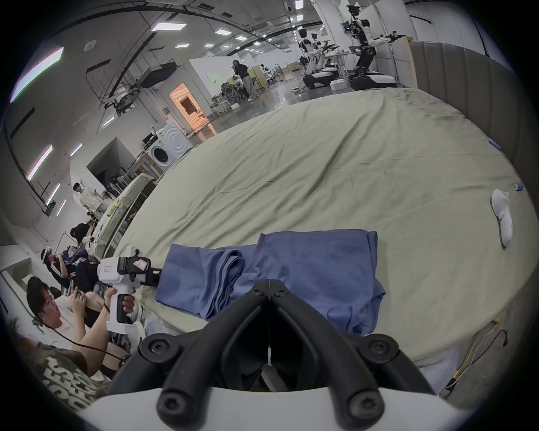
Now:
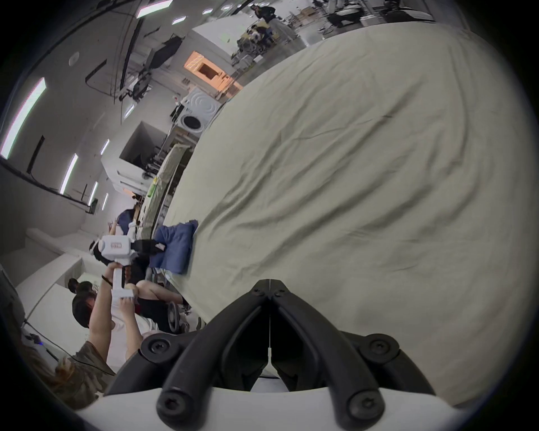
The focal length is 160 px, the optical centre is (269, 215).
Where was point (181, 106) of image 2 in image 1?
[155, 137]
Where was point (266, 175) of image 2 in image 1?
[200, 212]
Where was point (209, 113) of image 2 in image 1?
[177, 151]
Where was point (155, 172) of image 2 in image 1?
[115, 194]
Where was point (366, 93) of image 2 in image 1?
[269, 165]
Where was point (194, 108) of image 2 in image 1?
[166, 142]
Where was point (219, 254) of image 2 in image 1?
[163, 259]
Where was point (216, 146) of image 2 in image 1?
[175, 187]
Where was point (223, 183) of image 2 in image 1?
[174, 215]
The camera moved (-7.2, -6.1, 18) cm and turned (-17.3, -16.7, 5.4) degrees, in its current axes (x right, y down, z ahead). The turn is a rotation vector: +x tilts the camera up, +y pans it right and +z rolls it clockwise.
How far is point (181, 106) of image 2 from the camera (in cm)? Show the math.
Match in image 1: (155, 137)
Lens distortion: too large to triangulate
Depth by eye ≈ 196.4 cm
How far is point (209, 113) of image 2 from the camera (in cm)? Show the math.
Match in image 1: (177, 151)
Lens distortion: too large to triangulate
Depth by eye ≈ 228.3 cm
